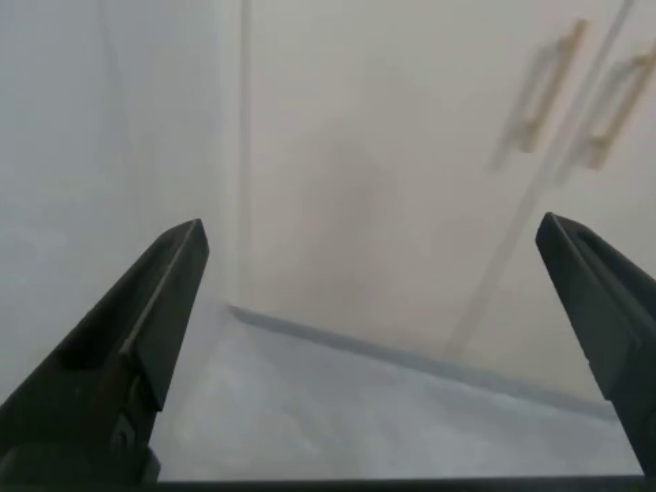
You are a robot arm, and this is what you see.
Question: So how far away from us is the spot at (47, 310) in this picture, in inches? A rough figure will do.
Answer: 14

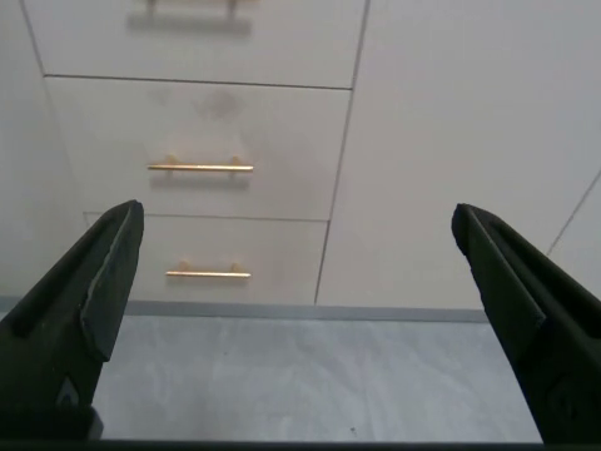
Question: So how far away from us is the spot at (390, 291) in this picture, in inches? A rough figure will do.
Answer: 33

